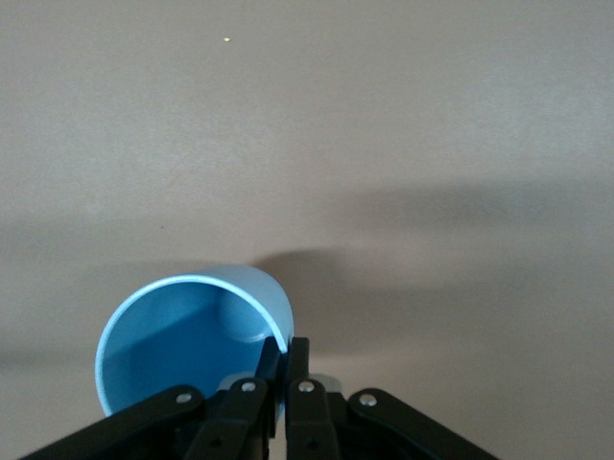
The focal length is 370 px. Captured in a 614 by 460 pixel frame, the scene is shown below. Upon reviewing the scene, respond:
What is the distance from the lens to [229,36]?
239 millimetres

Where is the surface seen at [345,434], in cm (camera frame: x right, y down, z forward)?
(1.1, 5.9, 10.8)

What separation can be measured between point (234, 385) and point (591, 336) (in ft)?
0.89

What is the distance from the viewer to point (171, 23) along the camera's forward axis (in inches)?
9.39

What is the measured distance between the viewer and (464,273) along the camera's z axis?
26.0 cm

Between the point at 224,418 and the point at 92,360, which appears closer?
the point at 224,418

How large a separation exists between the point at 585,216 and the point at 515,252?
0.173 ft

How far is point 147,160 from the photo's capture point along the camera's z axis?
25.2 centimetres

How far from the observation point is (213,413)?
11.1cm

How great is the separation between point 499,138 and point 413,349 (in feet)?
0.52

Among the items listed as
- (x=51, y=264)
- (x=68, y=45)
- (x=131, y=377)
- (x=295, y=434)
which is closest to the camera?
(x=295, y=434)

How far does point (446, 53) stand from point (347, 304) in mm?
180

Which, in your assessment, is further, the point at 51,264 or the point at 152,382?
the point at 51,264

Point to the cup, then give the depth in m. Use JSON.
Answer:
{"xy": [182, 336], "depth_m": 0.206}

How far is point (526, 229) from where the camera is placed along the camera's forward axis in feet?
0.84

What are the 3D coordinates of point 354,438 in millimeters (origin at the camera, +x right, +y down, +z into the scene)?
(13, 60, 108)

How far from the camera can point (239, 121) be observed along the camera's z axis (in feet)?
0.81

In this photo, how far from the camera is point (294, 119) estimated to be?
0.25 m
